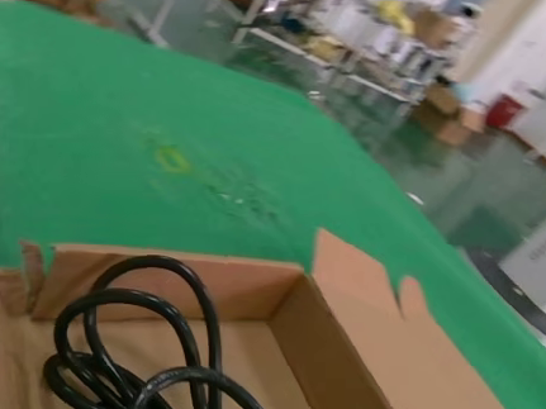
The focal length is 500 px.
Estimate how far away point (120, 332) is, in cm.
29.7
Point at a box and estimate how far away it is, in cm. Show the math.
Position in the image: (440, 113)
Edge pixels: (424, 99), (472, 134)
Apparent span = √((472 - 424)² + (134 - 99)²) = 59 px
Physical span ≈ 61.6 cm
Depth = focal length × physical span / apparent span = 500 × 61.6 / 59 = 522.0 cm
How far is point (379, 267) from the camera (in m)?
0.467
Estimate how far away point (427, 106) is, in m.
5.232
